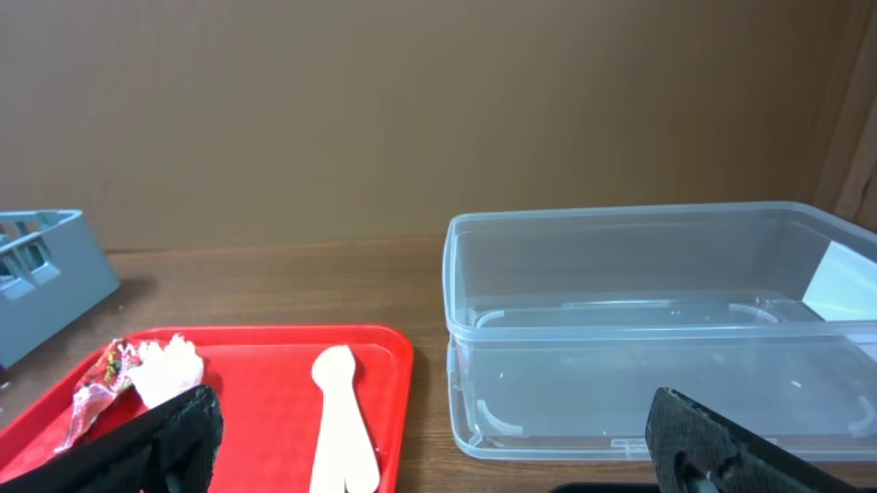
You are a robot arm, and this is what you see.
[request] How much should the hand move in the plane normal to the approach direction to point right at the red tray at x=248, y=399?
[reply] The gripper should go 151mm left and 189mm down.
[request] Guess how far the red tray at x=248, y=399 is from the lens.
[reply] 355mm.
